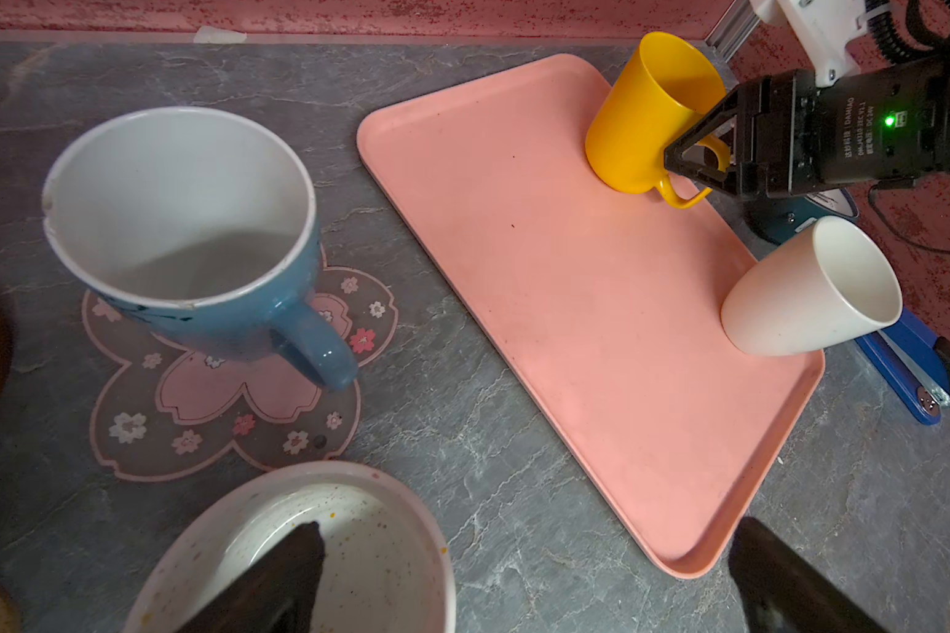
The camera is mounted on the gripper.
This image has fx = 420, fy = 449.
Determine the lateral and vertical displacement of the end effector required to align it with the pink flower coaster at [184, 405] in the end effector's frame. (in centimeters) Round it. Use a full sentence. In the gripper's own frame, pointing the fingers straight at the pink flower coaster at [184, 405] calls for a shift of 17cm to the left and 5cm down.
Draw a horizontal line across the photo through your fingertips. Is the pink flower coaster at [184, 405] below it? No.
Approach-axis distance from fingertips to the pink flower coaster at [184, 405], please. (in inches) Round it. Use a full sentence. Projected onto the approach axis, the distance from the fingertips to the pink flower coaster at [184, 405] comes to 4in.
